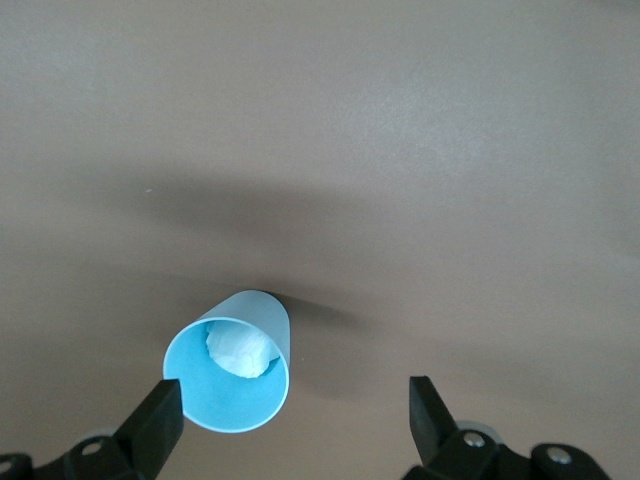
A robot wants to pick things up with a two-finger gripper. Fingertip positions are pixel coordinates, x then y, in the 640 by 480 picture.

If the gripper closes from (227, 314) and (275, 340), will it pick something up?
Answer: No

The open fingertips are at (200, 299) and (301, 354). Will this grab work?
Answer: Yes

